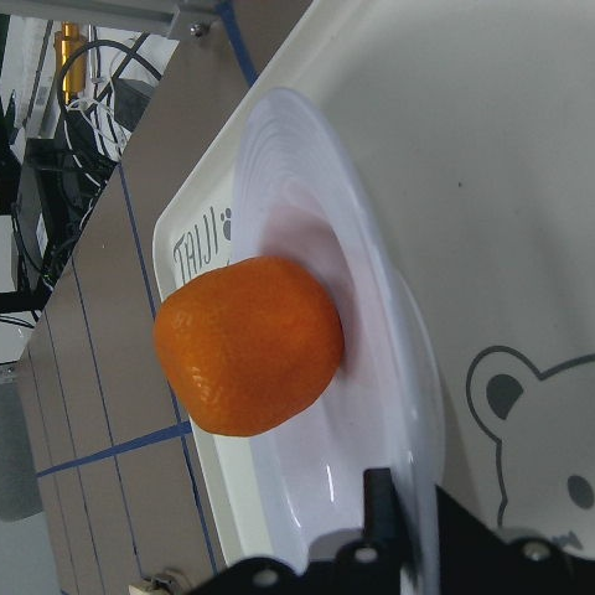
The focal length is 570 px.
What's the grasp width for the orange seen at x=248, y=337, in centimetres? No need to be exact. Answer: 7 centimetres
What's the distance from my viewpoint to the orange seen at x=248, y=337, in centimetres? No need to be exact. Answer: 20 centimetres
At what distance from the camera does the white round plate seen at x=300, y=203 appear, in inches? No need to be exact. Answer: 9 inches
